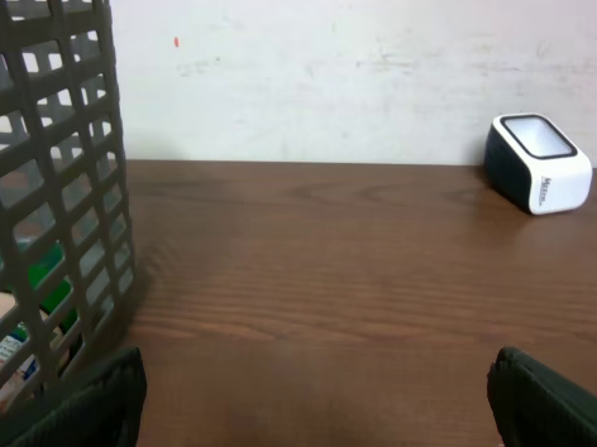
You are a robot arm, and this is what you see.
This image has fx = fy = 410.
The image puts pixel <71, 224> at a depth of 223 mm.
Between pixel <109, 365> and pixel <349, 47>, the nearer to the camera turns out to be pixel <109, 365>.
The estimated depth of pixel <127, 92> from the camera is 579 mm.
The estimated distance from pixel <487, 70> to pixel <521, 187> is 174 mm.
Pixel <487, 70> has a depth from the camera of 535 mm.
